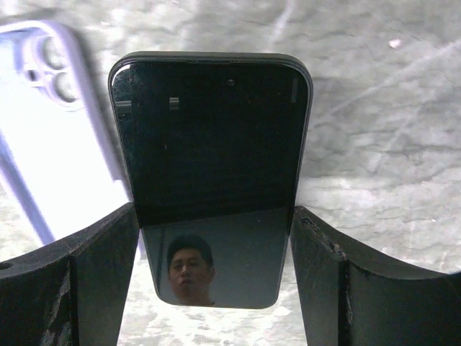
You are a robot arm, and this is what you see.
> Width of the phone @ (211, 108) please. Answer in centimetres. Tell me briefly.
The real-world width of the phone @ (211, 108) is close to 7.0cm.
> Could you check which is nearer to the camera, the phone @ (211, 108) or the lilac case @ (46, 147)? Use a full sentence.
Comparing the phone @ (211, 108) and the lilac case @ (46, 147), the smaller distance from the camera belongs to the phone.
